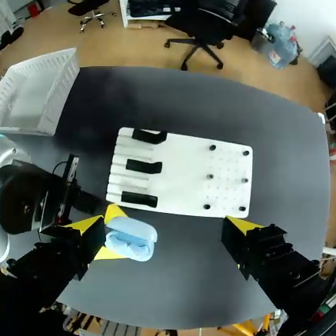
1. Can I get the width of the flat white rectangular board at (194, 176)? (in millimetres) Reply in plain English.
roughly 161 mm
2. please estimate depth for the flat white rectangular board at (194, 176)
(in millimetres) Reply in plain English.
About 321 mm.
